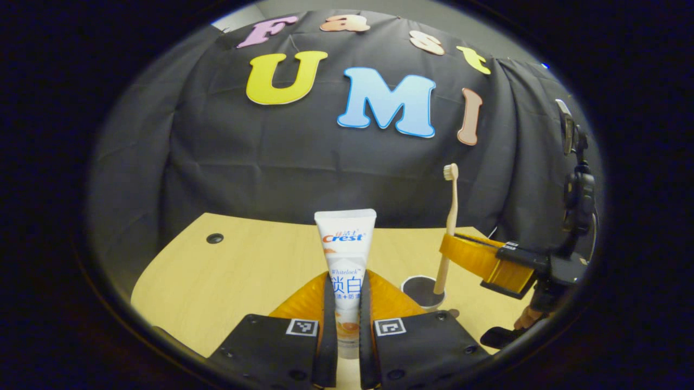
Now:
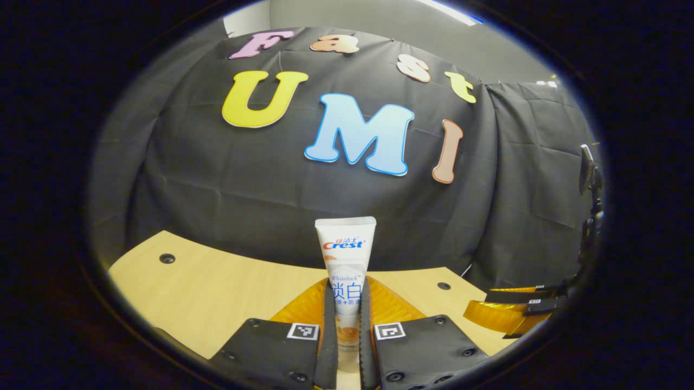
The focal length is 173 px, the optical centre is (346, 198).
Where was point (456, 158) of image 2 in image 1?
[478, 123]
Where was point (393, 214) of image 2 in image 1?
[423, 173]
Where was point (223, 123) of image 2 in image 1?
[249, 104]
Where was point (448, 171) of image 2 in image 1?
[472, 134]
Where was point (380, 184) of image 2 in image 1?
[411, 146]
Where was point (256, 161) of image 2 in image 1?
[292, 133]
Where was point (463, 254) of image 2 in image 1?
[490, 215]
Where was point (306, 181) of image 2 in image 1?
[342, 147]
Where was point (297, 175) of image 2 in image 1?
[333, 142]
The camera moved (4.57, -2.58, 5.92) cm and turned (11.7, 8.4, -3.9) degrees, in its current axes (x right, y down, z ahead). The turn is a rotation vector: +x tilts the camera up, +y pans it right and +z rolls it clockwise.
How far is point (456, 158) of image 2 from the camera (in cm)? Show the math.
In image 1: (478, 123)
Lens distortion: too large to triangulate
Depth ≈ 71.4 cm
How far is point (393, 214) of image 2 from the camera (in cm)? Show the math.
In image 1: (423, 173)
Lens distortion: small
Corrected for the turn = (423, 173) rotated by (-11.7, -8.4, 3.9) degrees = (394, 213)
Shift in x = 394 - 393 = 1 px, too small to triangulate
Depth ≈ 69.7 cm
